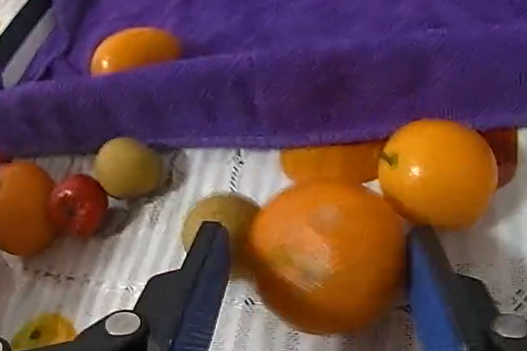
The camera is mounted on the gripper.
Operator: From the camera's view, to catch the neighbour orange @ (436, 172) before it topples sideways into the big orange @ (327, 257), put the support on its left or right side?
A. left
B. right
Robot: A
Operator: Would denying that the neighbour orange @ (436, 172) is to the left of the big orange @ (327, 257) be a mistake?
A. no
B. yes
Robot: A
